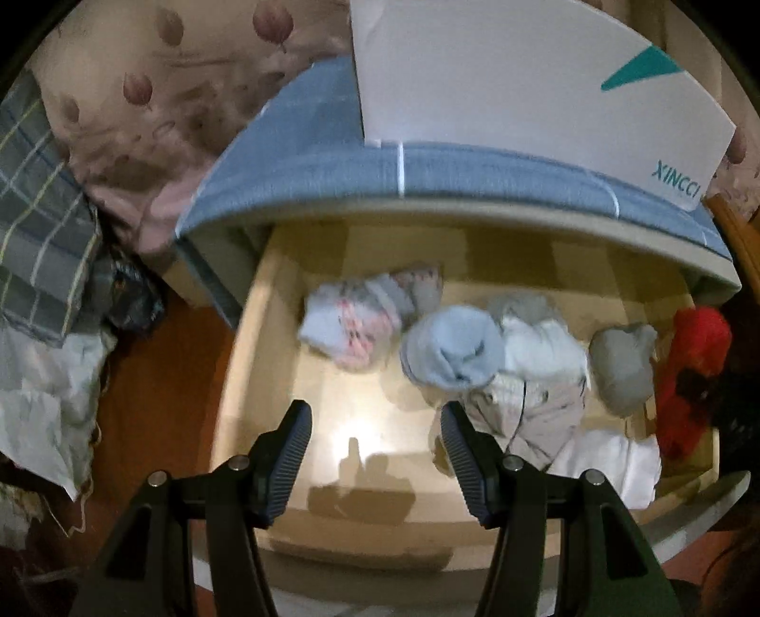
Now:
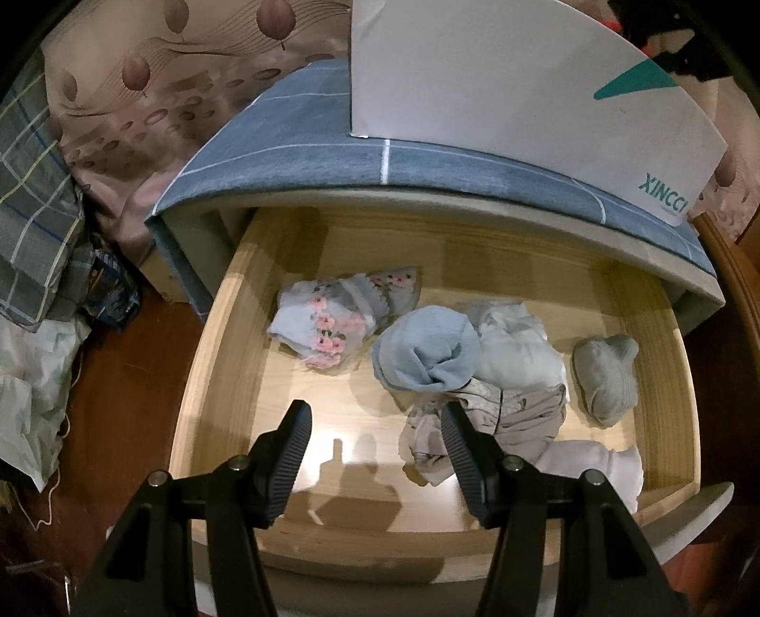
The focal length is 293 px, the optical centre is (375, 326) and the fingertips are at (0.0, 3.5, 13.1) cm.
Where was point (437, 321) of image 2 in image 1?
[460, 320]
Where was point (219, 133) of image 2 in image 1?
[232, 145]
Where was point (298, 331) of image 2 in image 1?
[327, 333]
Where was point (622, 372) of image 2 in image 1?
[639, 361]
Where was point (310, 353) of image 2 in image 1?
[340, 355]
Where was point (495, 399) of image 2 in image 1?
[519, 392]
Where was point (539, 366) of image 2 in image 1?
[561, 357]
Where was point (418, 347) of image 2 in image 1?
[443, 347]
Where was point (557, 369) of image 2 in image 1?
[579, 359]
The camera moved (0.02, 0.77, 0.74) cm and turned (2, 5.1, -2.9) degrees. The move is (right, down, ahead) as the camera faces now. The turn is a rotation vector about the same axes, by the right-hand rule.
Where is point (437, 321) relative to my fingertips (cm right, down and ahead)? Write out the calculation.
Match in image 1: (460, 320)
Lens distortion: small
Corrected for the turn = (460, 320) rotated by (-2, -5.1, 2.9) degrees = (432, 334)
Shift in y = 334 - 321 = 13 px
Pixels from centre = 334 - 326 = 8 px
Depth = (focal length * move down - pixels from centre * move ahead) / shift = (293 * 0.77 - 8 * 0.74) / 13 = (225.61 - 5.92) / 13 = 219.69 / 13 = 16.9 cm
Right of the camera = (x - centre x) * depth / focal length = (437 - 375) * 16.9 / 293 = 3.6 cm
Down from the camera = (y - centre y) * depth / focal length = (321 - 326) * 16.9 / 293 = -0.3 cm
Offset = (right, down, depth) - fingertips = (3.6, -0.3, 16.9) - (0.0, 3.5, 13.1) = (3.6, -3.8, 3.8) cm
If I closed now, would that point be between the fingertips? no
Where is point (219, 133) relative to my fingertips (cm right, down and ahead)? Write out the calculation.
Match in image 1: (232, 145)
Lens distortion: too large to triangulate
Depth ≈ 16.5 cm
Right of the camera ≈ -12.0 cm
Down from the camera ≈ -14.9 cm
Offset = (right, down, depth) - fingertips = (-12.0, -14.9, 16.5) - (0.0, 3.5, 13.1) = (-12.0, -18.4, 3.4) cm
If I closed now, would that point be between the fingertips? no
